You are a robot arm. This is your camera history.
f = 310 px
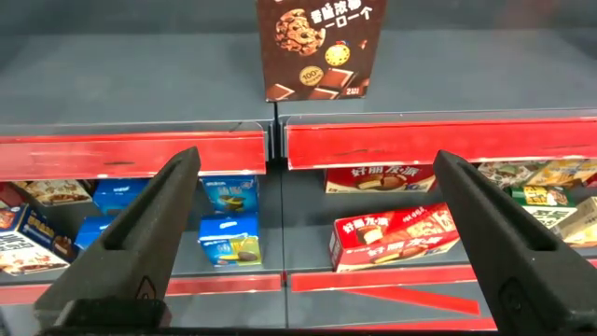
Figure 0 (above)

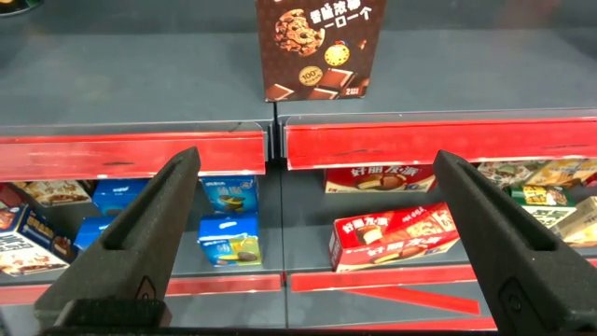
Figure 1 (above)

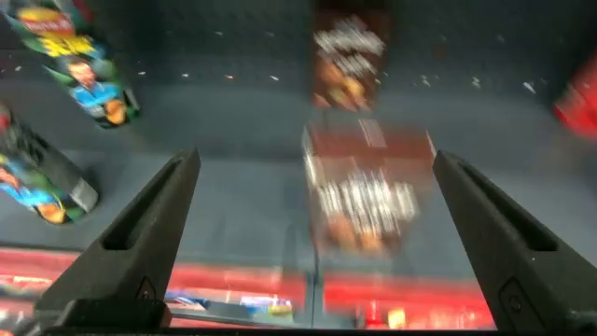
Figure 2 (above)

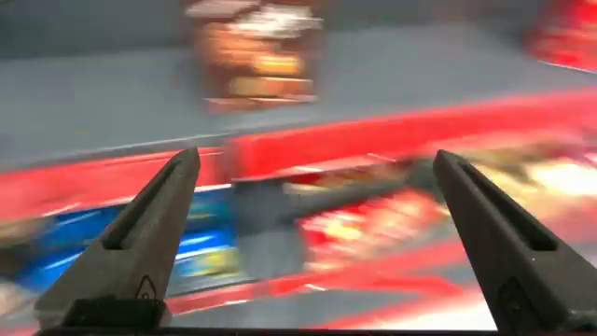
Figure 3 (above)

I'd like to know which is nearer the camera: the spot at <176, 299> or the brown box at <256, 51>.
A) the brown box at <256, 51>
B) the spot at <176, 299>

A

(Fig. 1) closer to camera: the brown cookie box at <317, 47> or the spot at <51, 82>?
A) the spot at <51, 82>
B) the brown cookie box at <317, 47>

B

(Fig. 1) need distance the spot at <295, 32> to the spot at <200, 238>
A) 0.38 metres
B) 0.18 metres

A

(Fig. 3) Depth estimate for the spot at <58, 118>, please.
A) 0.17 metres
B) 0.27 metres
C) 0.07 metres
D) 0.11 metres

B

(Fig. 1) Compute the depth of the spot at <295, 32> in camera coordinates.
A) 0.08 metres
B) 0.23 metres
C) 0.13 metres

B

